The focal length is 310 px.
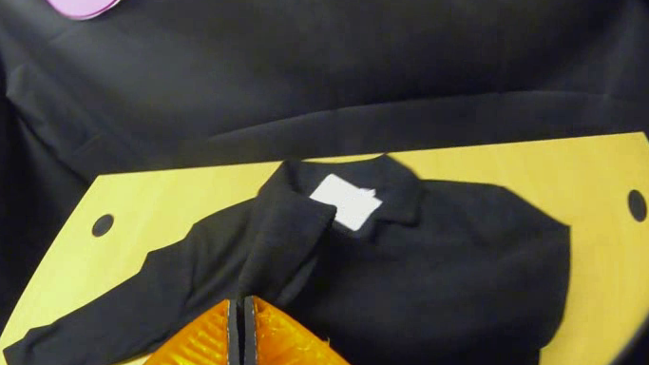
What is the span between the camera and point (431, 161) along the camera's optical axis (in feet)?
1.343

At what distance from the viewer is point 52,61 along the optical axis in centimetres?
46.5

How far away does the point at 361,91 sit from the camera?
1.791 ft

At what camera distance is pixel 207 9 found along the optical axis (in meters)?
0.425

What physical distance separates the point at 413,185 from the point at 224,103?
0.415m

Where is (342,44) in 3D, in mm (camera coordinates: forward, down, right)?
(475, -255, 44)

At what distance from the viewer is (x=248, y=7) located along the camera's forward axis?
0.426 m

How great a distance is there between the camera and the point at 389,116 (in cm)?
58.2

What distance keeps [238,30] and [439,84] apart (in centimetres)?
36.0

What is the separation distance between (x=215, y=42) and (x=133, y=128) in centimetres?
34.7

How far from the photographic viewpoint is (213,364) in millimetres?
77

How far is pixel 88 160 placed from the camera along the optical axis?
736mm

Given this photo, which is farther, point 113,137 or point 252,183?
point 113,137

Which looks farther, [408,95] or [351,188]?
[408,95]

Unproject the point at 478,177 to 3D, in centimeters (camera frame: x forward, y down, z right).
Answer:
(36.9, -0.9, 20.1)

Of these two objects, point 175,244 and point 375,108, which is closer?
point 175,244

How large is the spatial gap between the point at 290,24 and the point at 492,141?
46.8 centimetres

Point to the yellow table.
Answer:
(599,239)
